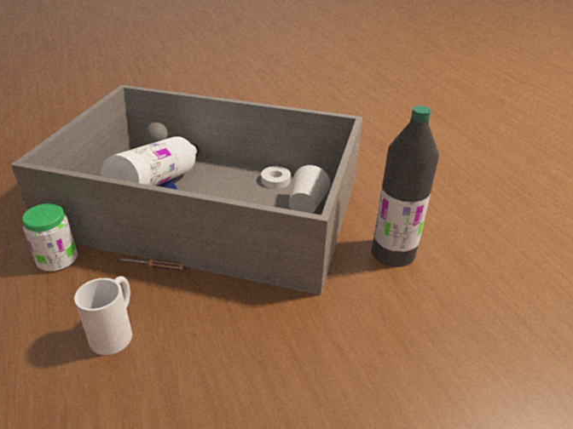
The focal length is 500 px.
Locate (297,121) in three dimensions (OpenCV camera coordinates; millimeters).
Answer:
(25, -215, 1157)

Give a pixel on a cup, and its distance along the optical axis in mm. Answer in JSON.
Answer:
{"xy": [309, 189], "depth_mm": 1054}

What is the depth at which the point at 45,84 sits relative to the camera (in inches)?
65.17

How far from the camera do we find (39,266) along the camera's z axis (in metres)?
0.939

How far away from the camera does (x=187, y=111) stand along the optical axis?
121.9 cm

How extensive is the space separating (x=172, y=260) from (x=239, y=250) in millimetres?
150

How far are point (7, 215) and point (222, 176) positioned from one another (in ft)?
1.579

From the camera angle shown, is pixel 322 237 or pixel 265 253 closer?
pixel 322 237

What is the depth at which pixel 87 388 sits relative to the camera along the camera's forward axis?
0.747m

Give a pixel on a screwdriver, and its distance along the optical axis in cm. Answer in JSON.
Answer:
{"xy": [160, 264], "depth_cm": 95.1}

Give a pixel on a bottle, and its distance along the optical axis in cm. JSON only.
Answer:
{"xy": [406, 191], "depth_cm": 87.5}

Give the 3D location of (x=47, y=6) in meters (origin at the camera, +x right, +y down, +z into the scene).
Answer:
(-1.157, -1.009, 2.416)

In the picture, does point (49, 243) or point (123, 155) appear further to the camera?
point (123, 155)

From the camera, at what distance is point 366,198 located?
3.819 feet

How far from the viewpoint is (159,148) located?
3.525ft

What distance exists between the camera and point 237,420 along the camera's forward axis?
28.03 inches

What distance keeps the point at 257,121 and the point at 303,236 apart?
439 mm

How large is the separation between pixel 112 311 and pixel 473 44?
6.170 ft

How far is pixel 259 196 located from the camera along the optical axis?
1.157 meters
